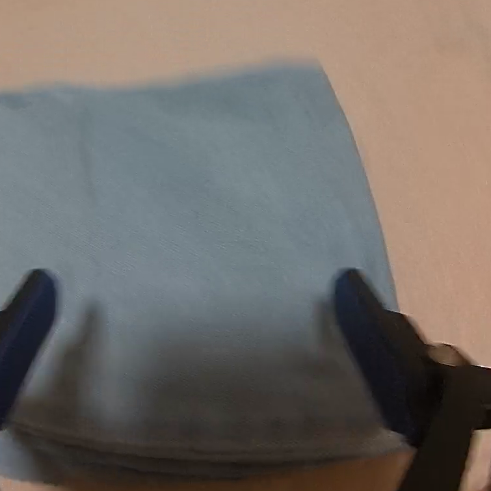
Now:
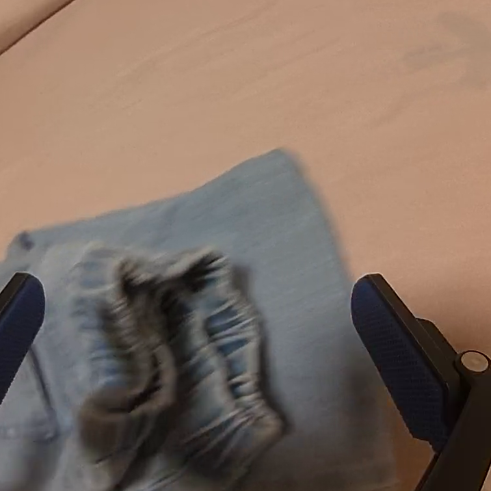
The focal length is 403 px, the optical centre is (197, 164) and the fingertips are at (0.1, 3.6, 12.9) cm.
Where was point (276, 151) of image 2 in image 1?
[311, 60]
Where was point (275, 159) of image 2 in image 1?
[309, 65]
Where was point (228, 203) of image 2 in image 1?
[254, 98]
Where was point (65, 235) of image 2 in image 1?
[20, 104]
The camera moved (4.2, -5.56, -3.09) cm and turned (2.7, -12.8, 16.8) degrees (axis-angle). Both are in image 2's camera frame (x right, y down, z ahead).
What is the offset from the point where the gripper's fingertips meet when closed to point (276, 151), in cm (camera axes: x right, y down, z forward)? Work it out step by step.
Same point in image 1: (311, 60)
Lens distortion: small
Without the rotation = (311, 60) rotated by (-2.7, 12.8, -16.8) degrees = (377, 28)
Shift in y = 28 - 151 = -123 px
Pixels from centre = 28 - 164 = -136 px
Depth = (focal length * move down - pixels from centre * move ahead) / shift = (403 * (-5.56) - (-136) * (-3.09)) / (-123) = (-2240.68 - 420.24) / (-123) = -2660.92 / (-123) = 21.6 cm
Right of the camera = (x - centre x) * depth / focal length = (276 - 197) * 21.6 / 403 = 4.2 cm
Down from the camera = (y - centre y) * depth / focal length = (151 - 164) * 21.6 / 403 = -0.7 cm
Offset = (right, down, depth) - fingertips = (4.2, -0.7, 21.6) - (0.1, 3.6, 12.9) = (4.1, -4.3, 8.7) cm
Between the fingers? no
